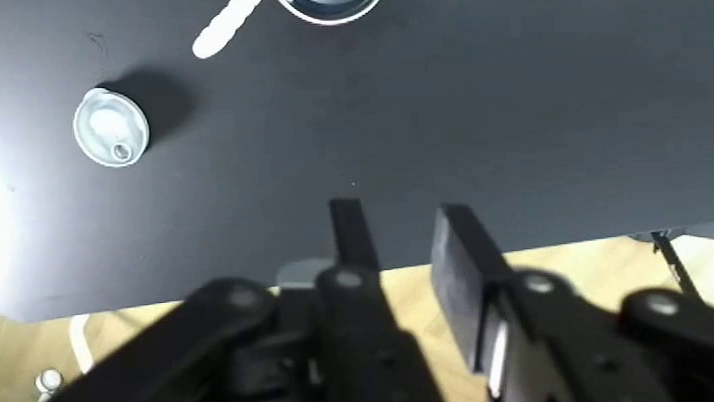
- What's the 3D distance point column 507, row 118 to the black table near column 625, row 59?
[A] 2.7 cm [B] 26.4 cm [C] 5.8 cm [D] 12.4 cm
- D
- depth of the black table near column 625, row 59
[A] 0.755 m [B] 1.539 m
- A
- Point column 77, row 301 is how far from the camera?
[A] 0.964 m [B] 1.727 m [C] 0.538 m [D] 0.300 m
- A
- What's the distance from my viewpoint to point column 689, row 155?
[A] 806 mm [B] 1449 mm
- A
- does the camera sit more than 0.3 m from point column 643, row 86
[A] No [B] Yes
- B
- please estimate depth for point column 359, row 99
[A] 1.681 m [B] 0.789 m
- B
